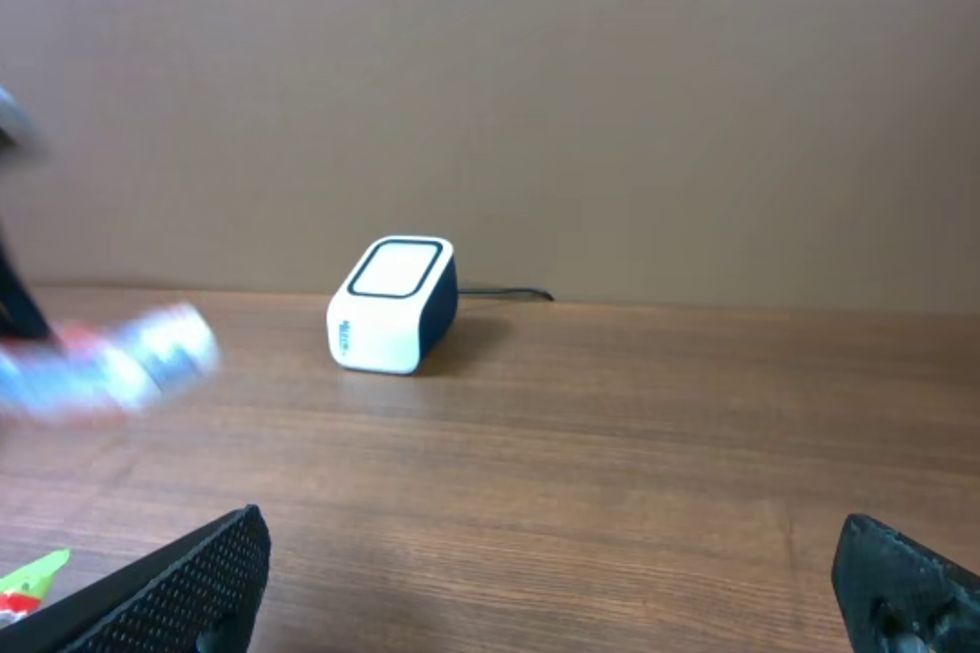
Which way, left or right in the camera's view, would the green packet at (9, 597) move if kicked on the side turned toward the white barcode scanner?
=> Left
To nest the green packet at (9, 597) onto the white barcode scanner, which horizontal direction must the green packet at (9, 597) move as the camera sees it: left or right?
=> Right
